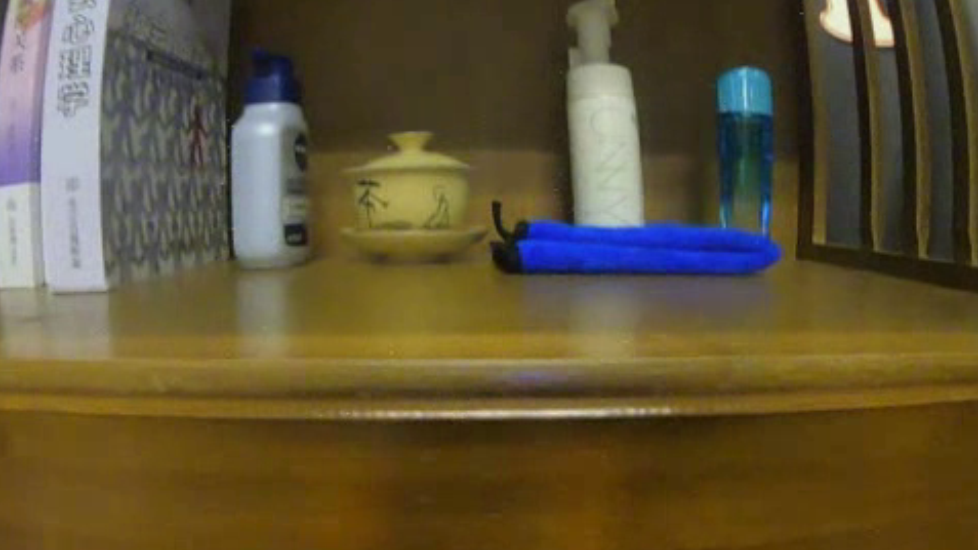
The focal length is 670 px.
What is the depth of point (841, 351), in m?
0.140
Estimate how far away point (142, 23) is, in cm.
26.9
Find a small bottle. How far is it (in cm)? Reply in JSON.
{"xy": [271, 163], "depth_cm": 32.8}
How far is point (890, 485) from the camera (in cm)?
13.5
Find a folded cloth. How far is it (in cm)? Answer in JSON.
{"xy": [638, 249], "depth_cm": 31.2}
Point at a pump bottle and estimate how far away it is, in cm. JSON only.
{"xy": [603, 118], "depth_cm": 37.2}
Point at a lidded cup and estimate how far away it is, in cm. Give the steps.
Pixel: (411, 189)
Opposite edges: (349, 197), (470, 197)
Size in pixels = 470 - 349 = 121 px
Physical size ≈ 6.7 cm
Depth = focal length · physical size / size in pixels = 670 · 6.7 / 121 = 37.1 cm
